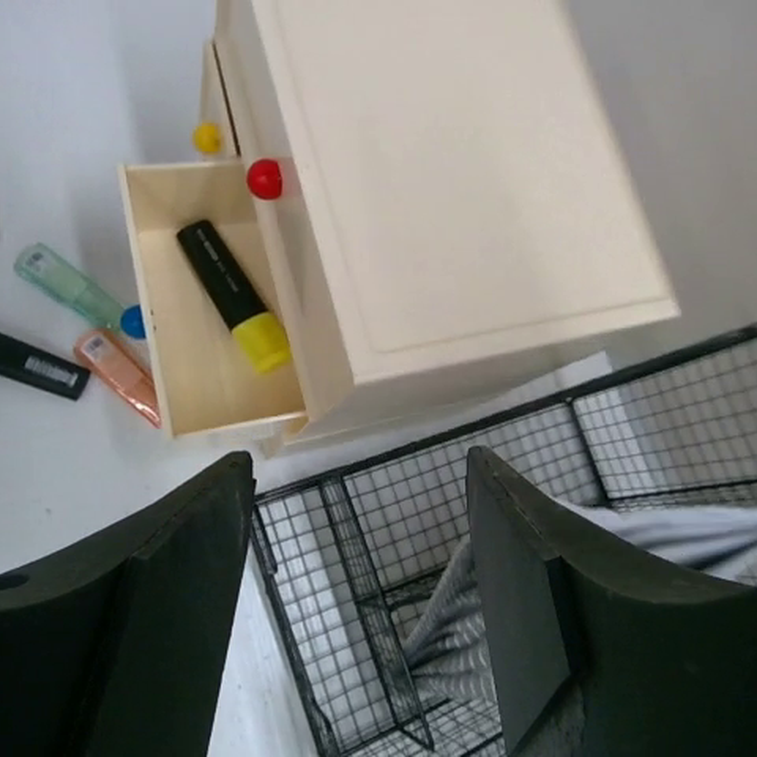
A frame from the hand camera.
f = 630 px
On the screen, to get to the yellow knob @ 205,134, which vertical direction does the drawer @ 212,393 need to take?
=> Up
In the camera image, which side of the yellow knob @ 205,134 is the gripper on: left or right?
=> Right
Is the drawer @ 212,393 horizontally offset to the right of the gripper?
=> No
